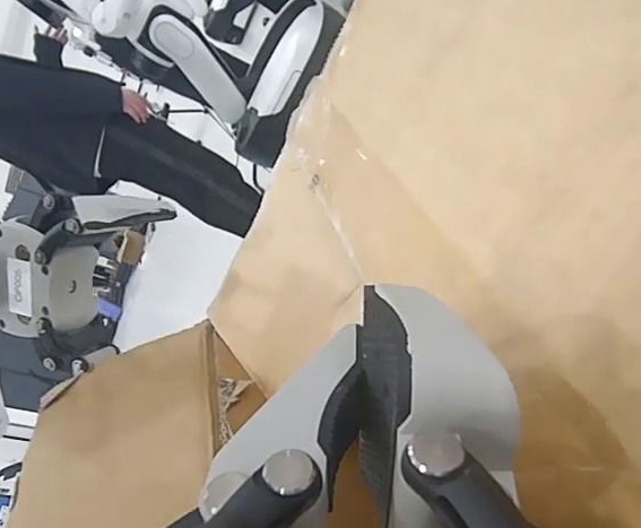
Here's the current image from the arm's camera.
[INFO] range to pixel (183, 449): 25.6 cm
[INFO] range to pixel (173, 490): 23.5 cm
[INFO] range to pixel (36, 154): 168.5 cm
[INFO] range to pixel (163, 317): 384.9 cm
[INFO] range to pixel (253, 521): 7.4 cm
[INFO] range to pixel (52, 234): 33.5 cm
